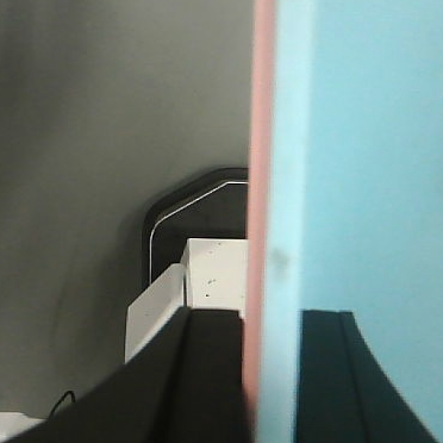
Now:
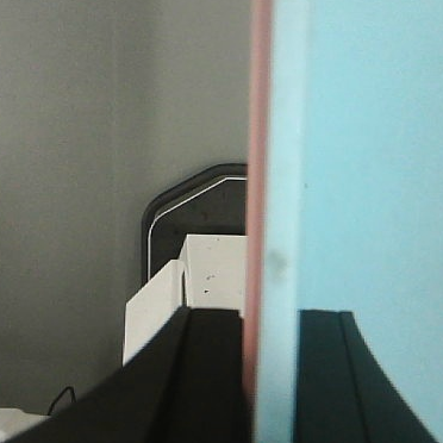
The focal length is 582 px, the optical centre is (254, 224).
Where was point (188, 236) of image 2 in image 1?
[189, 240]
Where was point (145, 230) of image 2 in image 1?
[146, 234]
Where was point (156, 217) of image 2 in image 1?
[157, 221]
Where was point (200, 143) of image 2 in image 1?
[201, 147]
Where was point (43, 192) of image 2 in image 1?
[44, 196]
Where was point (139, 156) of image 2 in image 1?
[140, 160]
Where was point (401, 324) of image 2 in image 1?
[402, 332]
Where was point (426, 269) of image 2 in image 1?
[427, 278]
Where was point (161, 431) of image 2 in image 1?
on the gripper
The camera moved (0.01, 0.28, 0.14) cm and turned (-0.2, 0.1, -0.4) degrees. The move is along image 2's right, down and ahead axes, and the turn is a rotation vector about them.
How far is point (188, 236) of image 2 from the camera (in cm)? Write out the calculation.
In image 1: (189, 240)
Lens distortion: small
With the camera's turn undone = (189, 240) rotated by (0.2, -0.1, 0.4) degrees = (188, 238)
Shift in y = 238 − 236 = 2 px, too small to triangulate
Estimated depth ≈ 100.9 cm
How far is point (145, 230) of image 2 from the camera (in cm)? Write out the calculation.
In image 1: (146, 234)
Lens distortion: small
With the camera's turn undone = (146, 234) rotated by (0.2, -0.1, 0.4) degrees = (145, 231)
Shift in y = 231 − 230 = 1 px, too small to triangulate
Estimated depth ≈ 97.9 cm
